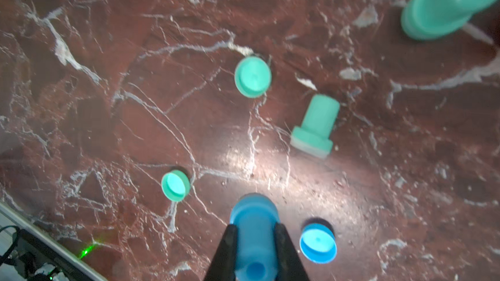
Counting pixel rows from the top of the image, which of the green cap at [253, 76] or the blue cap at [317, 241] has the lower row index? The green cap.
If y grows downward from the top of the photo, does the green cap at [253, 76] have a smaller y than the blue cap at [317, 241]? Yes.
